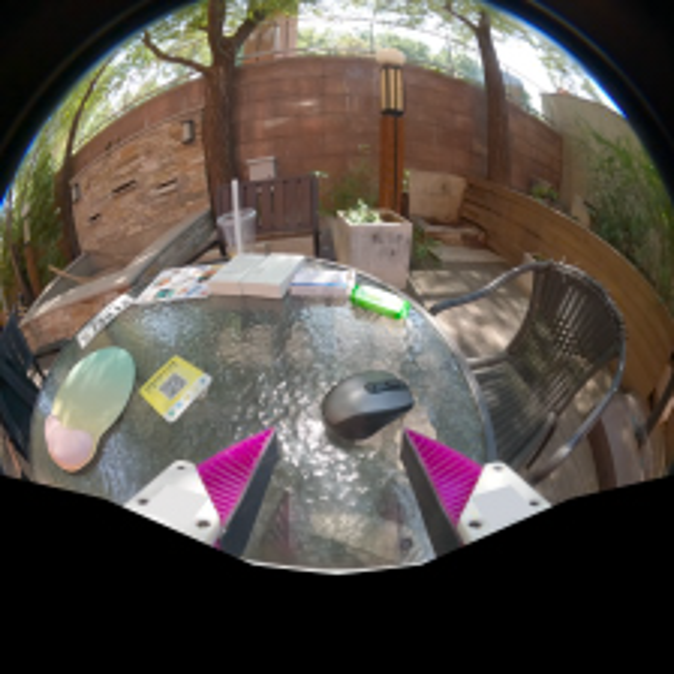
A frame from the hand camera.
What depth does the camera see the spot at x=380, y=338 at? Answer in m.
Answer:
0.350 m
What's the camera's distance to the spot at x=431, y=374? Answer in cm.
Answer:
29.9 cm
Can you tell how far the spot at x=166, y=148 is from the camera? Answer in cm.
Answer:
196.0 cm
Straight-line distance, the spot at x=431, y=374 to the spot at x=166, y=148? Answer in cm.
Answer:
354.4 cm
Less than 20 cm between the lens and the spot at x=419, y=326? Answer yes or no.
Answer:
No
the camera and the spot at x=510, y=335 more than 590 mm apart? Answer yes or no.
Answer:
Yes
